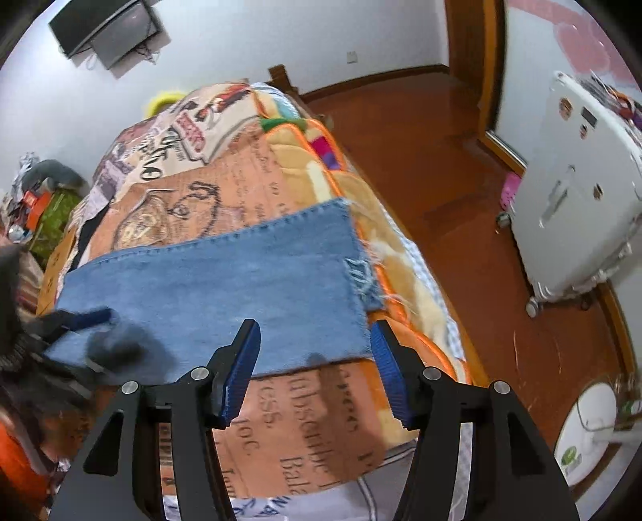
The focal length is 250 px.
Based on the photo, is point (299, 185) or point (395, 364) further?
point (299, 185)

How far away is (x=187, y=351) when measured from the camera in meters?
0.20

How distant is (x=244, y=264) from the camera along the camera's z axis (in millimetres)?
263

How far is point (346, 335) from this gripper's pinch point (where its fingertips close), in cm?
6.7

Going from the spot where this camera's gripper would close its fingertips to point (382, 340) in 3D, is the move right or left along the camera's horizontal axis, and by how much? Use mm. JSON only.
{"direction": "right", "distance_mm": 28}

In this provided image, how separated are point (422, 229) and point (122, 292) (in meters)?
0.90

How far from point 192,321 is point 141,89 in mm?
1681

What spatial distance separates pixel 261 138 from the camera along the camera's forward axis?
38.7cm

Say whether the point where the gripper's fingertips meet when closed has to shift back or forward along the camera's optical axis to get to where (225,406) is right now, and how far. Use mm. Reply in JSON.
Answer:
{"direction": "back", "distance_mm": 65}

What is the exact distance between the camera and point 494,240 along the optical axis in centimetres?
73.3

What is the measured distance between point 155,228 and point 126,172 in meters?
0.51

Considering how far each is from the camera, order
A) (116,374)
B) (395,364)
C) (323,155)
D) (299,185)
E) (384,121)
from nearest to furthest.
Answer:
(395,364) < (116,374) < (299,185) < (323,155) < (384,121)

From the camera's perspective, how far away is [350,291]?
0.723 feet

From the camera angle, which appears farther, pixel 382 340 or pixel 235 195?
pixel 235 195

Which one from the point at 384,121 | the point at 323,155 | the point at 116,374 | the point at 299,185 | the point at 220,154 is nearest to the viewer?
the point at 116,374

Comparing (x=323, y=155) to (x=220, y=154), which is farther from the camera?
(x=220, y=154)

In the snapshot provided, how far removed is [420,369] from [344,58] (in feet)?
6.33

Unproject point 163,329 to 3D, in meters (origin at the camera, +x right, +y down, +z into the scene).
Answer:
(-0.155, 0.066, 0.215)

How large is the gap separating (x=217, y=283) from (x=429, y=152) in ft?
3.81

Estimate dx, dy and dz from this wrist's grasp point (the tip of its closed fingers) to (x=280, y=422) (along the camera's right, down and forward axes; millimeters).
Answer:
(-26, 82, 29)

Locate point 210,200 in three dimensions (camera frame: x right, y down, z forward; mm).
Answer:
(-167, -103, 366)

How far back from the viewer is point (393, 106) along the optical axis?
4.177 feet

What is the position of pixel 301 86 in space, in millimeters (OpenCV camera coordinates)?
(-87, -1249, 1404)

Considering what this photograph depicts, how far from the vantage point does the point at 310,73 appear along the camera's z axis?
133.7cm

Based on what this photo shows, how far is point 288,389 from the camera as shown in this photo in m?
0.17

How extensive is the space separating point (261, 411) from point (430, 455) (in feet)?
0.50

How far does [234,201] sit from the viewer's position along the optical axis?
1.148 feet
